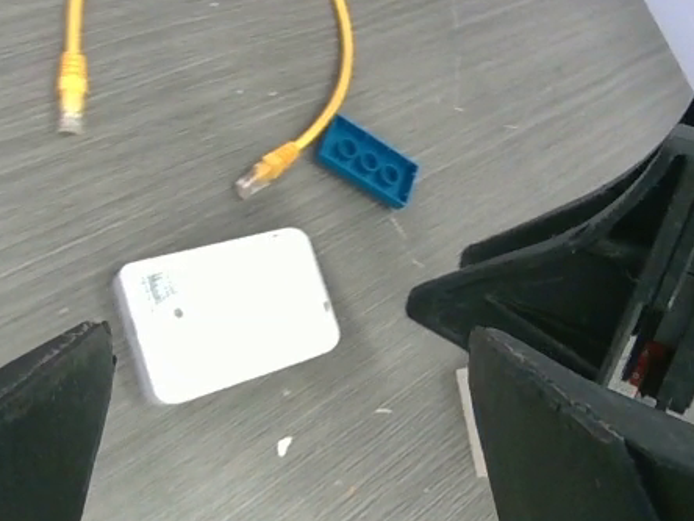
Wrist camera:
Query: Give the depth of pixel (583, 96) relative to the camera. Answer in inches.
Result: 21.9 in
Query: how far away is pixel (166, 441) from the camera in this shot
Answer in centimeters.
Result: 32.2 cm
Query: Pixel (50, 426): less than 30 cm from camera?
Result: yes
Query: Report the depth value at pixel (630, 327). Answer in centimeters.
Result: 21.0 cm
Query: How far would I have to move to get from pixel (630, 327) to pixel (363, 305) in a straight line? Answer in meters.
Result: 0.204 m
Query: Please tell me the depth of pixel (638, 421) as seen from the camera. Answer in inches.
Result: 3.6 in
